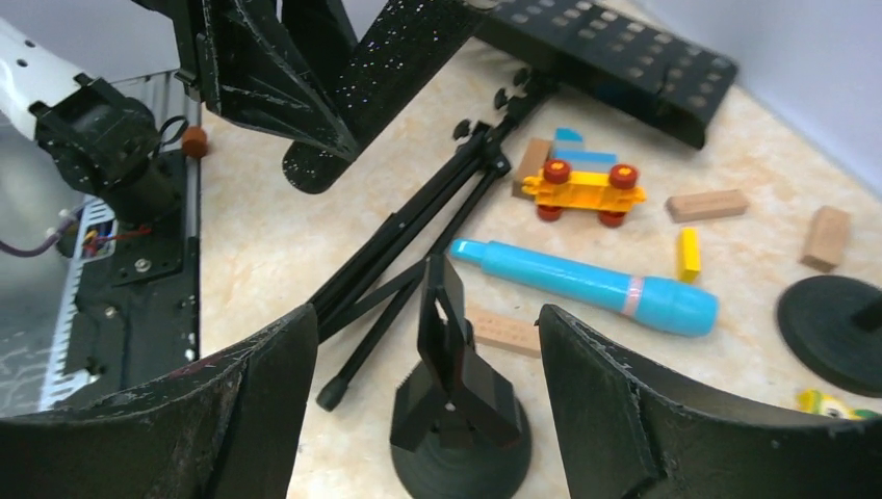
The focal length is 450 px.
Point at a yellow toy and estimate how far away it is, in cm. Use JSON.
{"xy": [562, 187], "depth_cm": 45.3}
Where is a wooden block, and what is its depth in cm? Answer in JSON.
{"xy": [831, 222], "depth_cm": 44.0}
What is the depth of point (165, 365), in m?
0.402
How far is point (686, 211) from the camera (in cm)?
45.8
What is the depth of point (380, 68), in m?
0.221
